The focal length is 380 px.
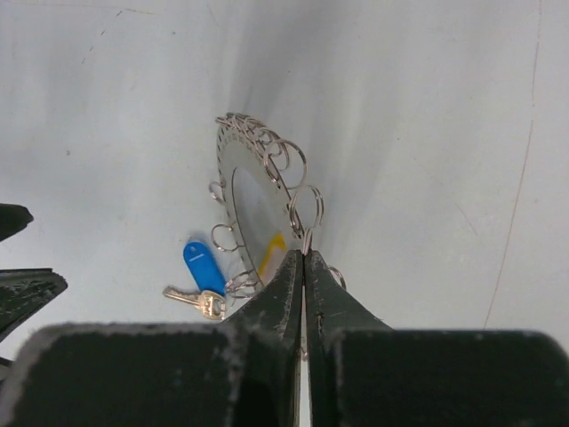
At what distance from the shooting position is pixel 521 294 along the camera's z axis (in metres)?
0.240

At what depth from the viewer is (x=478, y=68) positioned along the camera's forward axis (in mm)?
234

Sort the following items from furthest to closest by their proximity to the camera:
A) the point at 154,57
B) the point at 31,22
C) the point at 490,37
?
1. the point at 31,22
2. the point at 154,57
3. the point at 490,37

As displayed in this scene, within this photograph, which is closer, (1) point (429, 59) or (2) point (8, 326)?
(2) point (8, 326)

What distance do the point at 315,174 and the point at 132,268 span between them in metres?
0.165

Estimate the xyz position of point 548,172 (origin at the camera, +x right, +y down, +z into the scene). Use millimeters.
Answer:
(166, -26, 229)

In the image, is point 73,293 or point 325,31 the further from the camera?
point 73,293

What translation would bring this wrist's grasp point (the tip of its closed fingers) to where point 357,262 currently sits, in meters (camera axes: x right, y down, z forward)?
(0.043, 0.017, 0.116)

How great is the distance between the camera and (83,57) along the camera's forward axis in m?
0.304

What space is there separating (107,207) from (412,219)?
0.771ft

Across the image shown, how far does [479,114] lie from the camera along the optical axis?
23.7 cm

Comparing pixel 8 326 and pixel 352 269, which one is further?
pixel 352 269

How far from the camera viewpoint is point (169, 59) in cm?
28.6

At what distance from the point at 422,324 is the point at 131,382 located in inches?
10.18

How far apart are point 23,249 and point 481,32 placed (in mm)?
389

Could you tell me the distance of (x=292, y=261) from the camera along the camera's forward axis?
125 millimetres

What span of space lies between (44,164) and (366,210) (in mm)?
263

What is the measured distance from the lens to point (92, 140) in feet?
1.014

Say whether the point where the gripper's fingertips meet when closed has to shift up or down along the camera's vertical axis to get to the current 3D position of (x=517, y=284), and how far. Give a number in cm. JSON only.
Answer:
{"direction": "down", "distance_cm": 2.9}

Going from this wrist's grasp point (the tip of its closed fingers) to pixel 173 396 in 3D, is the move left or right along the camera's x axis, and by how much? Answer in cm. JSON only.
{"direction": "left", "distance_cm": 1.7}

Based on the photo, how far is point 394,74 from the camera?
0.247 m

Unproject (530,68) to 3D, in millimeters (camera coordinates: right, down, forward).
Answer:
(152, -90, 227)

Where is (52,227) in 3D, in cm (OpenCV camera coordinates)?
(-19.3, 1.1, 32.7)

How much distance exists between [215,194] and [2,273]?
0.140 meters

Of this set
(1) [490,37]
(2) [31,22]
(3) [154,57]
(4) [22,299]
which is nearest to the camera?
(4) [22,299]

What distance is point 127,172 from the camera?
304 millimetres

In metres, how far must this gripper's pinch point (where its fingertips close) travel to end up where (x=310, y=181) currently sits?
0.126
